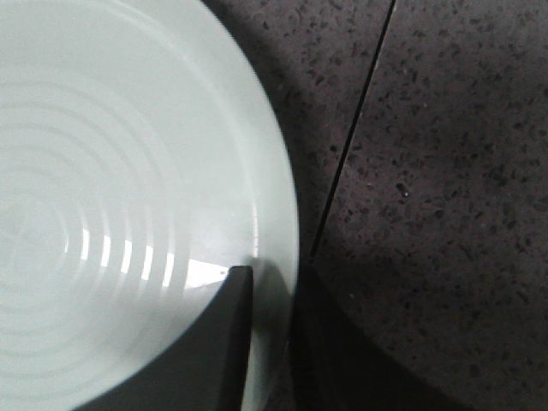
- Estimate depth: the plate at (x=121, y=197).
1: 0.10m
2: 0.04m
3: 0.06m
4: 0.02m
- 1
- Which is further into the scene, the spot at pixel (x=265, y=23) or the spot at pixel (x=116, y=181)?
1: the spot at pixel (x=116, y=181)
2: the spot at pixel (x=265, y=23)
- 2
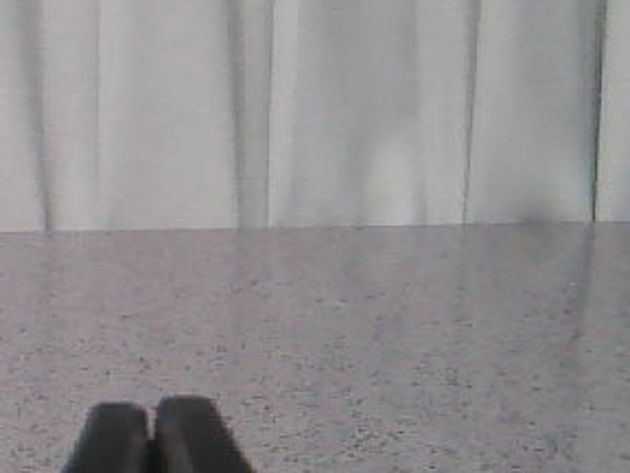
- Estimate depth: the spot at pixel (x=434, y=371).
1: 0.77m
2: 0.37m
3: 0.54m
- 3
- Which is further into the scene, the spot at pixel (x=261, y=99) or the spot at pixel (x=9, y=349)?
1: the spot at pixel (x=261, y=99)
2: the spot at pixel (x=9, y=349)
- 1
